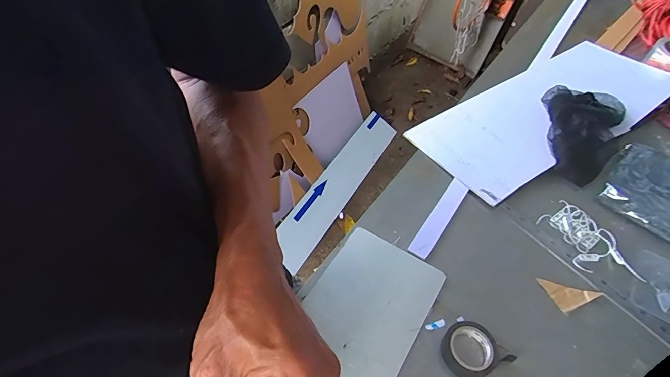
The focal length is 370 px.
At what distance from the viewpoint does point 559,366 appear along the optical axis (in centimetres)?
42.9

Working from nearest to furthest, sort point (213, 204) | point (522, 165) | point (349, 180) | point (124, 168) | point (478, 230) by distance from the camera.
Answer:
point (124, 168) < point (213, 204) < point (478, 230) < point (522, 165) < point (349, 180)

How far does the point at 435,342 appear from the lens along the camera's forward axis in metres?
0.442

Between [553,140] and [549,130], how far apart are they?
24mm

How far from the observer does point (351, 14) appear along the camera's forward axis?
4.939 feet

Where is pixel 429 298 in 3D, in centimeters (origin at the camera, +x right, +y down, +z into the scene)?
(12.0, 14.0, 47.2)

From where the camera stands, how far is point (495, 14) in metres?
1.906

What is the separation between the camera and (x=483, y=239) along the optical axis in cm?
53.0

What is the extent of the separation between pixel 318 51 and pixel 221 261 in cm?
135.0

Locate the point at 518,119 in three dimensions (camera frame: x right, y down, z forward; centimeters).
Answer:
(33.9, -12.8, 68.8)

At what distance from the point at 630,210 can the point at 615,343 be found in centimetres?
20.7

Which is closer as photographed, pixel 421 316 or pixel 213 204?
pixel 213 204

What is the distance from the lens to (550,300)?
478 mm

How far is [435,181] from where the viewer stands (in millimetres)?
606

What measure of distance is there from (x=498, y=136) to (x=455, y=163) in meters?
0.115

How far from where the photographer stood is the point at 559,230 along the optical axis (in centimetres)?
54.3

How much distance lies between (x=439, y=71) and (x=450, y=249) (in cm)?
179.7

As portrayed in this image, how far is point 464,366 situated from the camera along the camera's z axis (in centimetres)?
41.4

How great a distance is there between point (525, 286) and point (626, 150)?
0.348 m

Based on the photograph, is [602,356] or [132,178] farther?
[602,356]

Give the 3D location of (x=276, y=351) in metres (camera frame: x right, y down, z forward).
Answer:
(-0.031, 0.088, 0.200)

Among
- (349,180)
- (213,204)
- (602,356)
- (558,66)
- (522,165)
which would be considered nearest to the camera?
(213,204)

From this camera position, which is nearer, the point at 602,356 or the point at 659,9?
the point at 602,356
